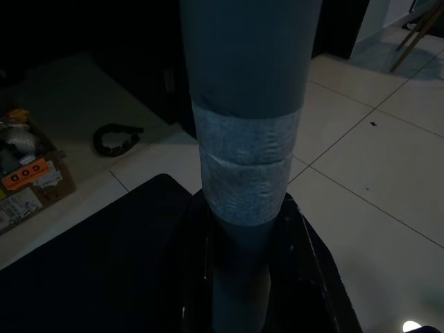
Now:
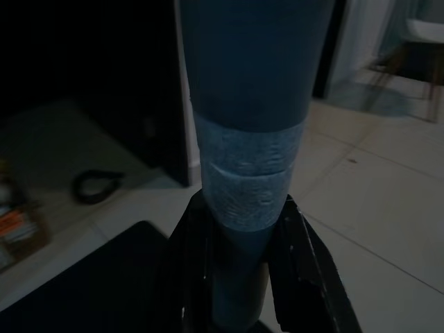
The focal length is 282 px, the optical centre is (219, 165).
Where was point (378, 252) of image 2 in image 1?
[391, 213]
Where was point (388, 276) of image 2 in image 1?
[399, 236]
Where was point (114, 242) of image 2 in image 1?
[135, 193]
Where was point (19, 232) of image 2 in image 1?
[46, 179]
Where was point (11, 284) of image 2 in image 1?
[43, 226]
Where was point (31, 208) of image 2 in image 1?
[56, 157]
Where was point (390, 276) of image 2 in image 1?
[401, 236]
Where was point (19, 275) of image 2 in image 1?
[49, 218]
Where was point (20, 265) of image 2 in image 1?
[49, 210]
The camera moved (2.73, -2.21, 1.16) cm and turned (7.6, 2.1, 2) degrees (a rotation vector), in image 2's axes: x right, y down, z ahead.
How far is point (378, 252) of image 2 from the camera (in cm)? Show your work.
Same point in image 1: (391, 213)
Lens distortion: small
Without the rotation = (391, 213) rotated by (-7.6, -2.1, -2) degrees = (384, 245)
Shift in y = 245 - 252 = -7 px, too small to triangulate
Depth by eye ≈ 89.8 cm
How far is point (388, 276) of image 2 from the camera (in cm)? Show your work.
Same point in image 1: (399, 236)
Lens distortion: too large to triangulate
Depth by eye ≈ 84.2 cm
